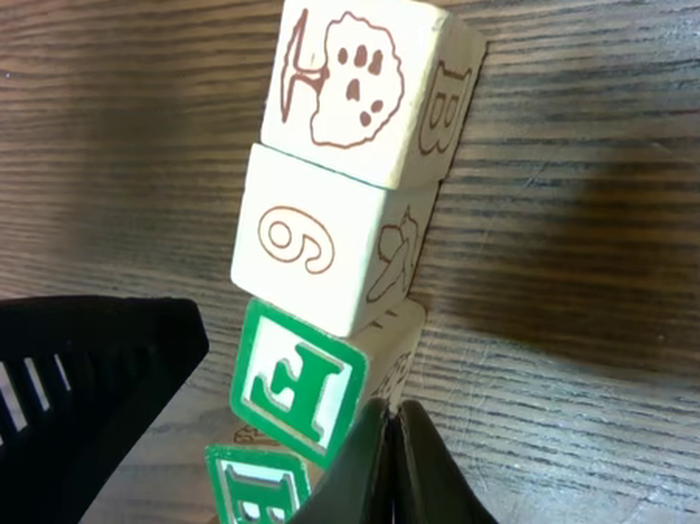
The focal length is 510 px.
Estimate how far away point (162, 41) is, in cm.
14.1
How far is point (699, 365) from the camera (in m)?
0.10
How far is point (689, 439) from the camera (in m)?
0.10
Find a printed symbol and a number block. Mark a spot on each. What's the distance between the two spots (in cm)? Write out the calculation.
Printed symbol: pixel (294, 236), depth ≈ 9.6 cm
Number block: pixel (381, 56), depth ≈ 8.2 cm
Gap across the image ≈ 3.4 cm
Depth gap = 9.6 − 8.2 = 1.4 cm
Straight-line distance = √(gap across the image² + depth gap²) = √(3.4² + 1.4²) = 3.7 cm
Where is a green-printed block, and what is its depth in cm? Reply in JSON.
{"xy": [300, 371], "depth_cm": 10.1}
